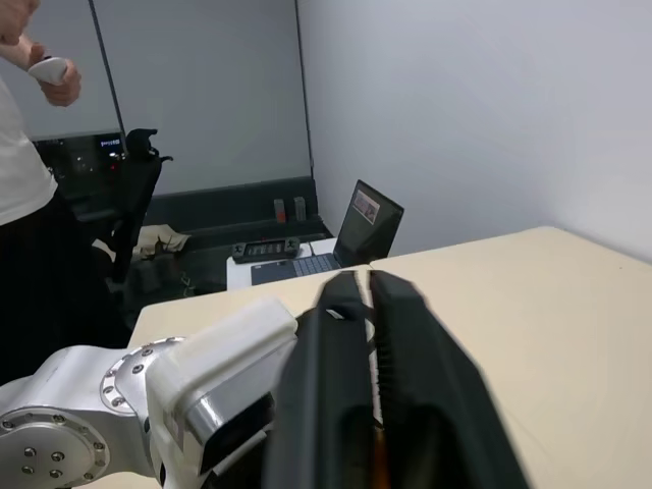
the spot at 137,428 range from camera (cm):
16.7
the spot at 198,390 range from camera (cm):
9.7
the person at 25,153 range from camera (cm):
80.2
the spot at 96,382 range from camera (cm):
18.4
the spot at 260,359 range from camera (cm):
10.8
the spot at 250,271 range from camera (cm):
104.2
